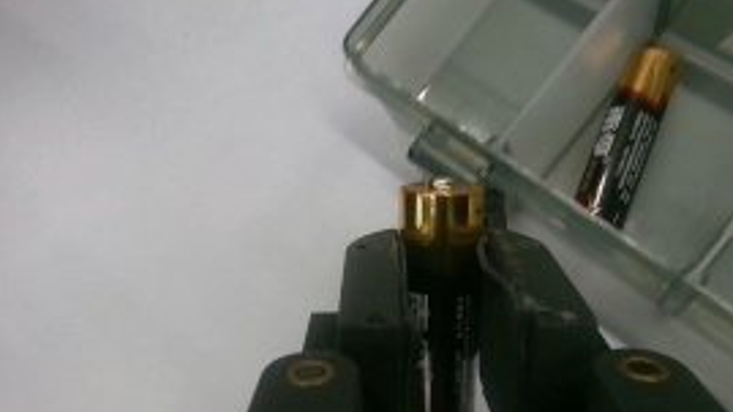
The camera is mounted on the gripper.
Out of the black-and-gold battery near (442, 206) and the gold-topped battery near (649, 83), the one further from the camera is the gold-topped battery.
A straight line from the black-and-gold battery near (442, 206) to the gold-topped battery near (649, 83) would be 3 inches long.
